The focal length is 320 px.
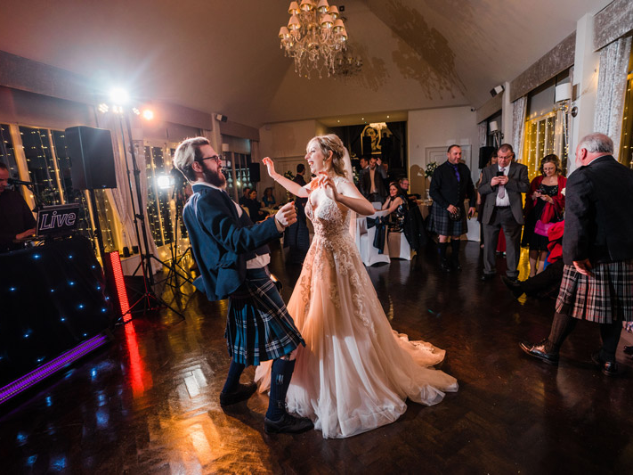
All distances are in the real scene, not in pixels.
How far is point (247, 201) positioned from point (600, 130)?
22.1ft

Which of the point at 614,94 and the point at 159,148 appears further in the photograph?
the point at 159,148

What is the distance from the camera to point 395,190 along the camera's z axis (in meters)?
5.32

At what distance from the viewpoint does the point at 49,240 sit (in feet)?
10.1

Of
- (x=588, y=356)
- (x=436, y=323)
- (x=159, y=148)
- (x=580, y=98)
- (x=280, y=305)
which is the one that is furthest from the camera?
(x=159, y=148)

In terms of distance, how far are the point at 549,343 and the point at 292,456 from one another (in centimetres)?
204

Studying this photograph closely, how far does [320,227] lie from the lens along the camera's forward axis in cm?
205

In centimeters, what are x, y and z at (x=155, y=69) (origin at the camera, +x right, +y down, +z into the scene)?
(-288, -300, 590)

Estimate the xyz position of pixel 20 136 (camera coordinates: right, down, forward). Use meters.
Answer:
(-3.95, -1.34, 4.45)

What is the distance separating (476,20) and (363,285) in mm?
5417

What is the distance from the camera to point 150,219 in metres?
6.85

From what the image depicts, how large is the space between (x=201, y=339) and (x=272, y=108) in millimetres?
9330

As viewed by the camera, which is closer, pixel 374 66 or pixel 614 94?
pixel 614 94

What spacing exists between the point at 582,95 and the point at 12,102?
7.19 m

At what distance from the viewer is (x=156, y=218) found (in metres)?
7.06

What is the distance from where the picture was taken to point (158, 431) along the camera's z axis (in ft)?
6.83

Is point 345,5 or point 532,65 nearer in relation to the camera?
point 532,65

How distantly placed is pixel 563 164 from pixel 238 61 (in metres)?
6.97

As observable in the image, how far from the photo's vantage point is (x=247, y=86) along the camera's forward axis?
8.94 metres

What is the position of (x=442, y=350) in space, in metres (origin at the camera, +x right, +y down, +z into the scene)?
(1.02, 0.91, 2.57)

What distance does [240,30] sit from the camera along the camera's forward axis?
22.3 feet

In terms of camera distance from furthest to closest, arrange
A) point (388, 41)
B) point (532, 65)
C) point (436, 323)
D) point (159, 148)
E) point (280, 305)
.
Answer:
point (388, 41) > point (159, 148) > point (532, 65) > point (436, 323) > point (280, 305)

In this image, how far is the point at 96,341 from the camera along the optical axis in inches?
131
